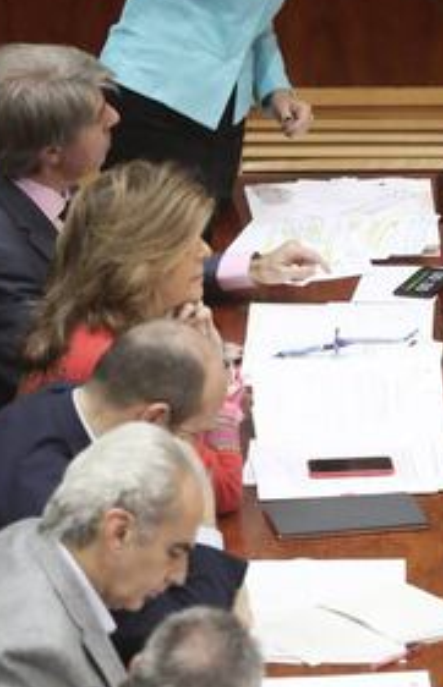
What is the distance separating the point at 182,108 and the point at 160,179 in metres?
1.73

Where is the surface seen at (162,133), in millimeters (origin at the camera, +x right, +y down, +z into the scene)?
(-106, -382, 10574)

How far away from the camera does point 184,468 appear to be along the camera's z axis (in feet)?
23.0

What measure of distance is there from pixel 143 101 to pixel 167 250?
1918 millimetres

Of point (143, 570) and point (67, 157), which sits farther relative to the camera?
point (67, 157)

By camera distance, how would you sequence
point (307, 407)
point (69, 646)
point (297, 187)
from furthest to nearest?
point (297, 187)
point (307, 407)
point (69, 646)

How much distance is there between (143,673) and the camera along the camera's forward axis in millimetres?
6301

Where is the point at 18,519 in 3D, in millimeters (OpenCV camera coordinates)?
(-270, 234, 7739)

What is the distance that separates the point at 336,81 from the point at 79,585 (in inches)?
275

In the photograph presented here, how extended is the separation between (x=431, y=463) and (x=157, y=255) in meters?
0.52

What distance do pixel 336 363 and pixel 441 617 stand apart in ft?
5.27

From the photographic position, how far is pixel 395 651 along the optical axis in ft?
24.8

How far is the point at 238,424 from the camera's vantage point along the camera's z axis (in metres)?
8.67

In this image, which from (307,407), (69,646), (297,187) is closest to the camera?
(69,646)

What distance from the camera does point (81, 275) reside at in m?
8.65

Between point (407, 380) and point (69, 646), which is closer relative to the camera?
point (69, 646)

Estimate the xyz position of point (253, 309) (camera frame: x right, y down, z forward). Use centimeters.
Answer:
(5, -6, 974)

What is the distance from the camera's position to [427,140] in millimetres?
13897

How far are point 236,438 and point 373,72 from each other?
5.42 metres

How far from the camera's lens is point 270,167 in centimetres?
1390

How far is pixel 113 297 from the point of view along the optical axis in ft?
28.2

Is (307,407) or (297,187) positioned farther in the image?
(297,187)

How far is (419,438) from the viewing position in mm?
8820
